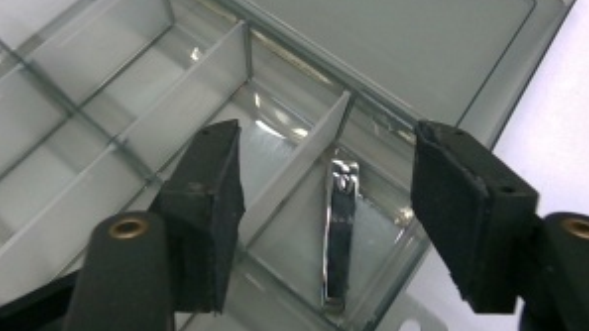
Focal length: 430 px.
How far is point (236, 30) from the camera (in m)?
0.159
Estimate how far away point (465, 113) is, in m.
0.186
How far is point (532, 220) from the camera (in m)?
0.067
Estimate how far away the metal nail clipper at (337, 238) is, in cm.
16.4
